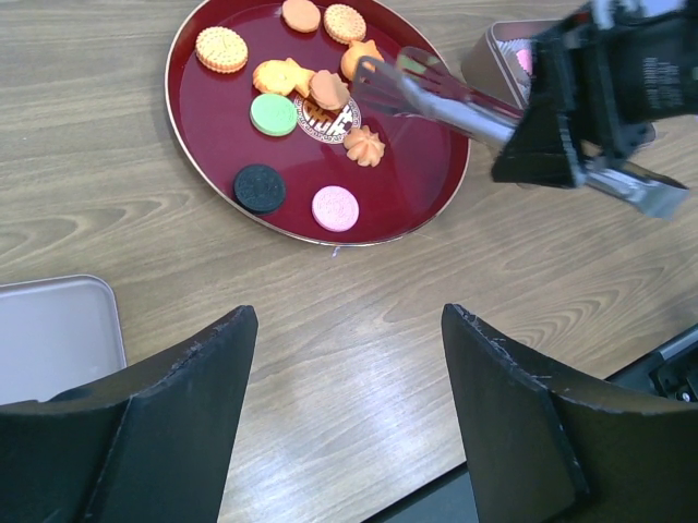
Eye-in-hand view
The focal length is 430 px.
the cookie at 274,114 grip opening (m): 0.044
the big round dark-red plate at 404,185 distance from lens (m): 0.429
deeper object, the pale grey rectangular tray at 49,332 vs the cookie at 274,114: cookie
